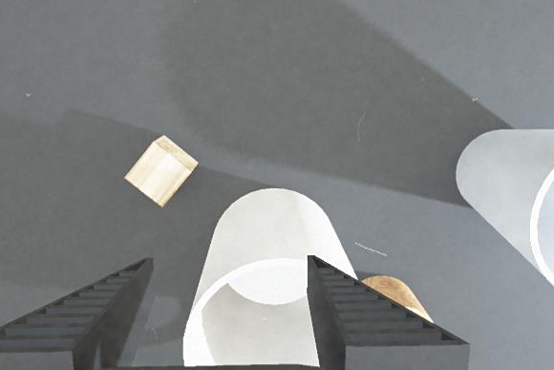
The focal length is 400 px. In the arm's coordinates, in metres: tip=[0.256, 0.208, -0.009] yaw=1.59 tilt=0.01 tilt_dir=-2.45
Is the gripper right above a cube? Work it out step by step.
Cube: pixel (161, 170)
Spot straight below the gripper: (230, 274)
Error right in the picture ≈ -0.046 m
Error up in the picture ≈ 0.026 m
Picture right, in the arm's axes = (cos(yaw), sin(yaw)) = (cos(1.59), sin(1.59)) = (-0.019, 1.000)
Picture up, in the arm's axes = (-sin(yaw), cos(yaw)) = (-1.000, -0.019)
Move = error right · picture right + error up · picture up = -0.046 · (-0.019, 1.000) + 0.026 · (-1.000, -0.019) = (-0.025, -0.046) m
Target = tip + move = (0.256, 0.208) + (-0.025, -0.046) = (0.231, 0.162) m
Distance to move = √((-0.025)² + (-0.046)²) = 0.052 m
Lined up (within 0.02 m)? 0.052 ≥ 0.02, so no
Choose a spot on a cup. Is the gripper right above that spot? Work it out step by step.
Cup: pixel (517, 192)
Spot straight below the gripper: (230, 274)
Error right in the picture ≈ 0.132 m
Error up in the picture ≈ 0.024 m
Picture right, in the arm's axes = (cos(yaw), sin(yaw)) = (cos(1.59), sin(1.59)) = (-0.019, 1.000)
Picture up, in the arm's axes = (-sin(yaw), cos(yaw)) = (-1.000, -0.019)
Move = error right · picture right + error up · picture up = 0.132 · (-0.019, 1.000) + 0.024 · (-1.000, -0.019) = (-0.027, 0.132) m
Target = tip + move = (0.256, 0.208) + (-0.027, 0.132) = (0.229, 0.340) m
Distance to move = √((-0.027)² + 0.132²) = 0.135 m
Lined up (within 0.02 m)? 0.135 ≥ 0.02, so no
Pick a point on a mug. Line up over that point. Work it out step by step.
Mug: pixel (266, 295)
Spot straight below the gripper: (230, 274)
Error right in the picture ≈ 0.016 m
Error up in the picture ≈ -0.068 m
Picture right, in the arm's axes = (cos(yaw), sin(yaw)) = (cos(1.59), sin(1.59)) = (-0.019, 1.000)
Picture up, in the arm's axes = (-sin(yaw), cos(yaw)) = (-1.000, -0.019)
Move = error right · picture right + error up · picture up = 0.016 · (-0.019, 1.000) + (-0.068) · (-1.000, -0.019) = (0.068, 0.017) m
Target = tip + move = (0.256, 0.208) + (0.068, 0.017) = (0.324, 0.225) m
Distance to move = √(0.068² + 0.017²) = 0.070 m
Lined up before moving (within 0.02 m)? 0.070 ≥ 0.02, so no
